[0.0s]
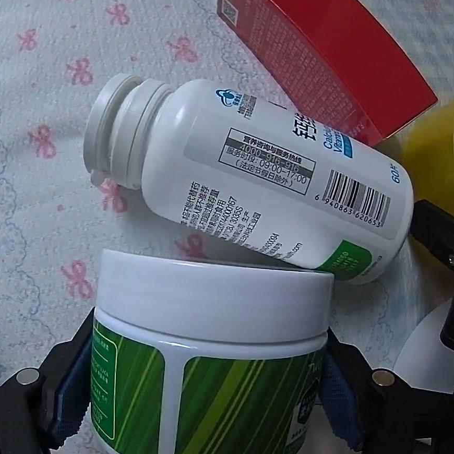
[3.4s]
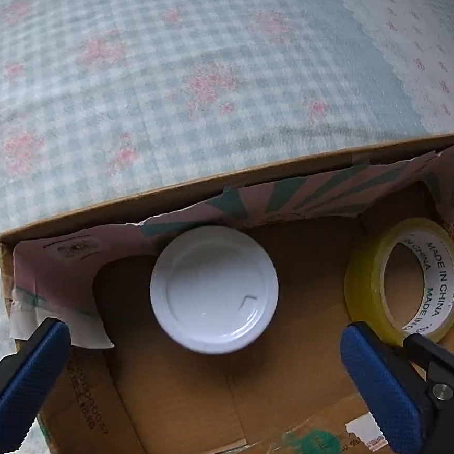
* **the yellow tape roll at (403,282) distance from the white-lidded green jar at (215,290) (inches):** 6.4
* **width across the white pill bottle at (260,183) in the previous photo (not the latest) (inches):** 1.6
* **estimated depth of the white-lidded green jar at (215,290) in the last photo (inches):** 6.4
